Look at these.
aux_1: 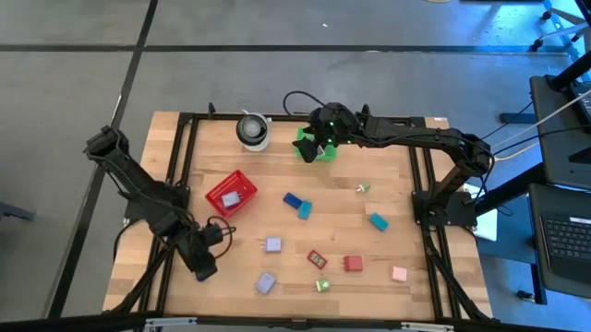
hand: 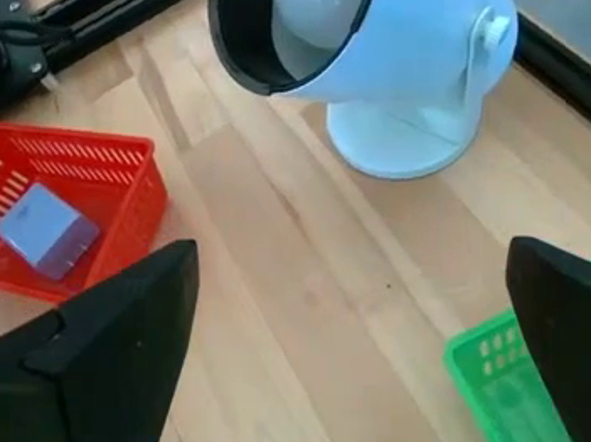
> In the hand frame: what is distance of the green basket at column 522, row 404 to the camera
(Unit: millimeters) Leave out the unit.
274
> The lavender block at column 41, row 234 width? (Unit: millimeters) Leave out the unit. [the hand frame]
60
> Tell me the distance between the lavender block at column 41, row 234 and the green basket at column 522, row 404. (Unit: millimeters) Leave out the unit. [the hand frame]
313
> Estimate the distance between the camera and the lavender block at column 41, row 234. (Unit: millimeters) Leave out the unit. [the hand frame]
368
